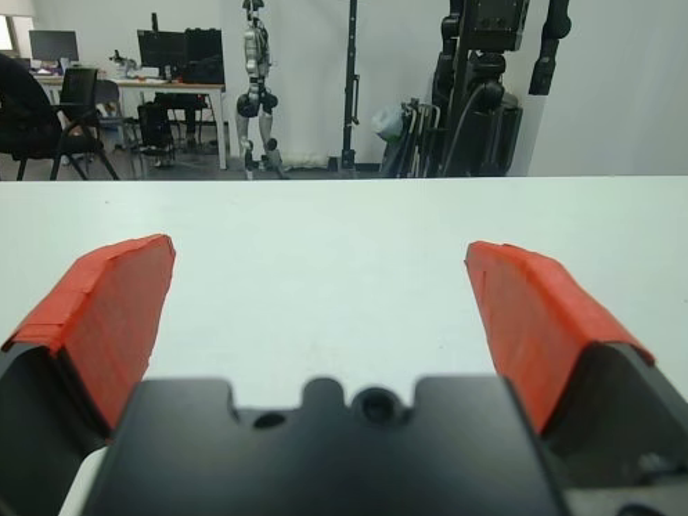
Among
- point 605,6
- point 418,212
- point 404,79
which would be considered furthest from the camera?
point 404,79

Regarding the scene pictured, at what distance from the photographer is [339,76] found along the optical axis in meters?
2.93

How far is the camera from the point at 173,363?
0.25 metres

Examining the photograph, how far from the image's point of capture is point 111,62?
349.7 centimetres

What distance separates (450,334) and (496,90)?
1.94 m

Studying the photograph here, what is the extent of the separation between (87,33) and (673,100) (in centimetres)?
426.4

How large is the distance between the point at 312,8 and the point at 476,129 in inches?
59.18

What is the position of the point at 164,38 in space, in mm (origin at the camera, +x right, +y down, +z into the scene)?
(-1367, -1667, 3208)

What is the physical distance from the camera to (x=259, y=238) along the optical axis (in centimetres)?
43.8

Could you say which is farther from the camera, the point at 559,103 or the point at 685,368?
the point at 559,103

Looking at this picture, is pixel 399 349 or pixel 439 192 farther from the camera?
pixel 439 192

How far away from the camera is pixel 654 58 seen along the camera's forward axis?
2.36 metres

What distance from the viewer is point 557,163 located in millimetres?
2590

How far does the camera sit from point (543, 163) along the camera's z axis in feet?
8.52

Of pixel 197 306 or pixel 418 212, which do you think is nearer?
pixel 197 306

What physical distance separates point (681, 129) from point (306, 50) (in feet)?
7.55

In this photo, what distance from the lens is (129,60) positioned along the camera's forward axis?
345.0 cm

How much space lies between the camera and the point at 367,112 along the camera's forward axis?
3.05 metres

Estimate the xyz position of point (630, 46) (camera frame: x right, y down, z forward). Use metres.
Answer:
(1.518, -1.120, 2.343)

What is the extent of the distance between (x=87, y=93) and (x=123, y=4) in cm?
148.4

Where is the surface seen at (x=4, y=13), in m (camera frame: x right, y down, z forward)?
(-2.941, -2.130, 3.541)

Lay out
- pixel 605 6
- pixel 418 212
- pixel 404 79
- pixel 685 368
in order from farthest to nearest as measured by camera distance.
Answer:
1. pixel 404 79
2. pixel 605 6
3. pixel 418 212
4. pixel 685 368

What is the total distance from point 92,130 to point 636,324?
2802 mm
